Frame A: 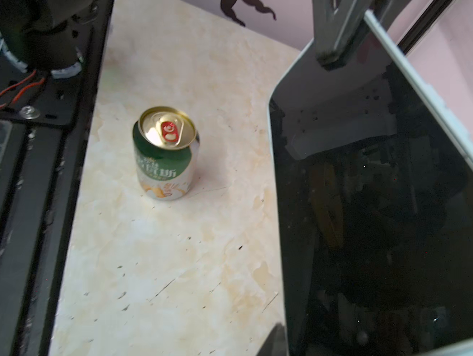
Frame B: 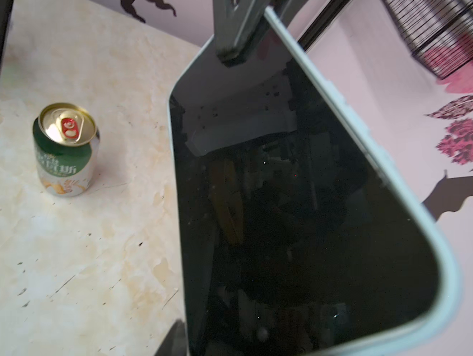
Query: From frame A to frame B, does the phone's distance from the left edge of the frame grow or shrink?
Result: Shrink
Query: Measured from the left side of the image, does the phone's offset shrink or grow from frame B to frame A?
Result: Grow
